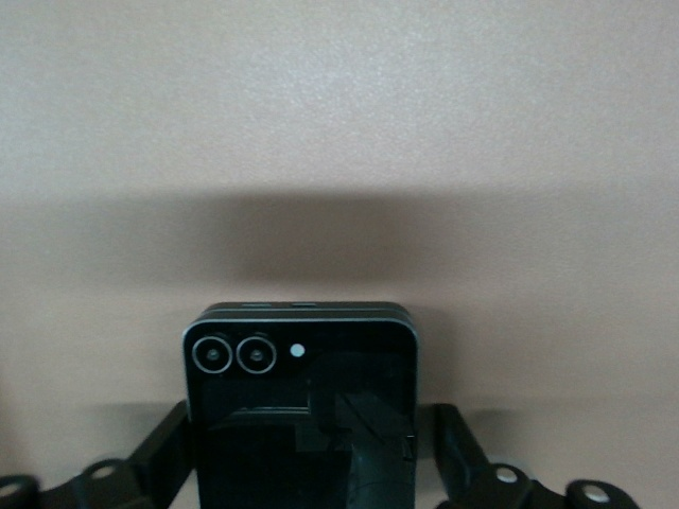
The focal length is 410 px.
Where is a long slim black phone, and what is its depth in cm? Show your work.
Location: (302, 387)
Edges: (189, 405), (415, 405)
Size in pixels = 415 - 189 = 226 px
Physical size ≈ 6.8 cm
Depth = focal length * physical size / size in pixels = 410 * 6.8 / 226 = 12.3 cm
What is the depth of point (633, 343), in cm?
13.3
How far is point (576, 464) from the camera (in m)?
0.145
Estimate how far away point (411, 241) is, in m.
0.127
